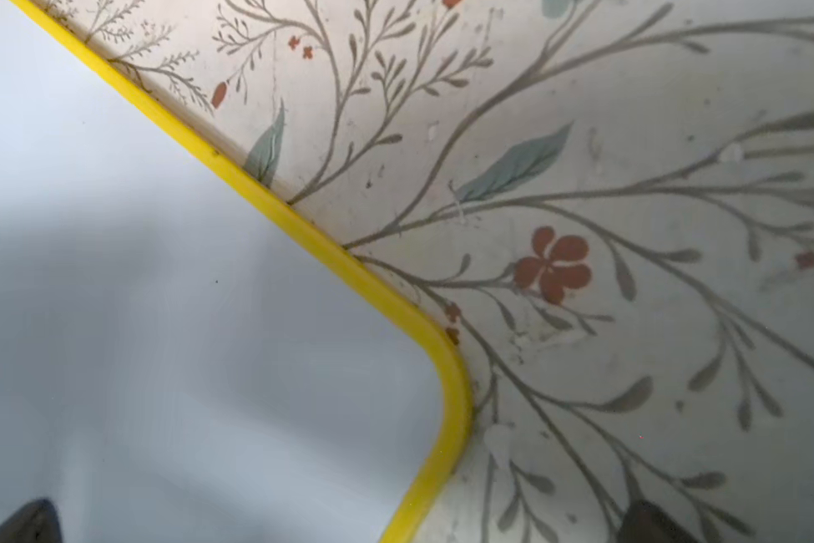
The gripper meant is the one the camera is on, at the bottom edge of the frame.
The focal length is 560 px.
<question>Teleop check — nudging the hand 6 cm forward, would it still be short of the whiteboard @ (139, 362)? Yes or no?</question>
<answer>Yes.</answer>
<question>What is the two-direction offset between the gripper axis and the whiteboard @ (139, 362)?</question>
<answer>Move 7.3 cm to the left and 4.3 cm down.</answer>
